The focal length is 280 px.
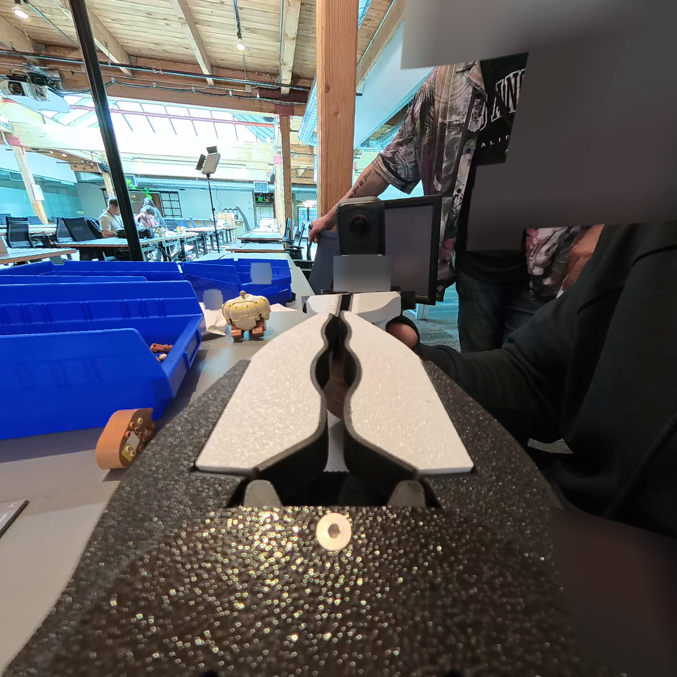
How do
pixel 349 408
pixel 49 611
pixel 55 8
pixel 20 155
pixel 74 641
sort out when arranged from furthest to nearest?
pixel 20 155 > pixel 55 8 > pixel 49 611 > pixel 349 408 > pixel 74 641

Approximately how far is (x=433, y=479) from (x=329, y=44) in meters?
1.933

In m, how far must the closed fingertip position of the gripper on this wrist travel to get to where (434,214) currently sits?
0.772

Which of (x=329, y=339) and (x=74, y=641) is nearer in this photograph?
(x=74, y=641)

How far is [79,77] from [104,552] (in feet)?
23.877

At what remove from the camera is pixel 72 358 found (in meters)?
0.233

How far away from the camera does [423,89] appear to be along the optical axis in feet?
2.404

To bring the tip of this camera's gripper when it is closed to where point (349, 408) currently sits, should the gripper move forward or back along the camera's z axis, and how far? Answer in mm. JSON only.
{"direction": "back", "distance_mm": 65}

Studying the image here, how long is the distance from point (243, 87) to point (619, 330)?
666.2 centimetres

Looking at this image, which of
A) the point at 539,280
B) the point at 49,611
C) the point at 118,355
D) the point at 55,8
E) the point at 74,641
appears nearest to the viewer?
the point at 74,641

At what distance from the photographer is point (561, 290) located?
0.638 metres

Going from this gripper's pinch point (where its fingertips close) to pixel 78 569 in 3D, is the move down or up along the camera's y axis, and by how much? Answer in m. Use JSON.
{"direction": "down", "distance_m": 0.050}

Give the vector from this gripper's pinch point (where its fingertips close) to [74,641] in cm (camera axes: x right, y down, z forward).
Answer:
(-3.4, 5.1, -10.5)

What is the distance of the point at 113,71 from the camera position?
14.700ft

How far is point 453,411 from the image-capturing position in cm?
7.7

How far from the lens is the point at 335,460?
9.50 inches

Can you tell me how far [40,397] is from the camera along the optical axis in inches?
9.57

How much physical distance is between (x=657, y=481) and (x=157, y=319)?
556 millimetres

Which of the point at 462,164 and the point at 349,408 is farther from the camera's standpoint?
the point at 462,164

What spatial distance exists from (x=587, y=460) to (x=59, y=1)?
5723mm

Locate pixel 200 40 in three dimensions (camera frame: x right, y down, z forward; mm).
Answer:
(-1918, -4132, 3937)

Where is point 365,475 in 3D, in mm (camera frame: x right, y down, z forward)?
(7, 35, 72)

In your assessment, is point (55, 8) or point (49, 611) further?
point (55, 8)

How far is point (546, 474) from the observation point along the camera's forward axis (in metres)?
0.305

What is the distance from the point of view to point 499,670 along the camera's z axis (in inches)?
1.43

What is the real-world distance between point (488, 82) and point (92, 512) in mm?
981

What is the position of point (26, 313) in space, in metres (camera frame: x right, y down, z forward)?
(-0.418, -0.033, 0.381)
